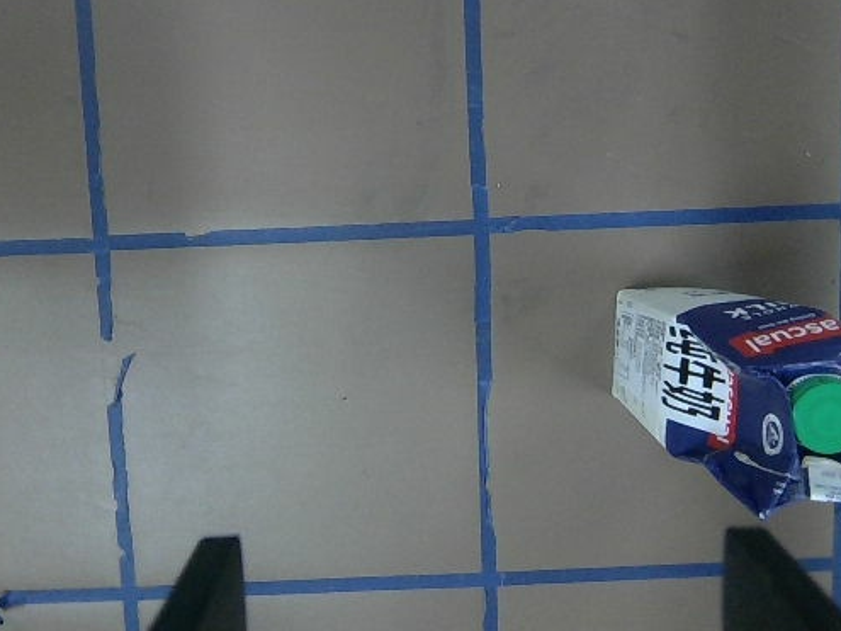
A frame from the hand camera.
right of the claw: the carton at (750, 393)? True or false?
True
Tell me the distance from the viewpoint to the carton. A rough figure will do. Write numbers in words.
Thirty-five centimetres
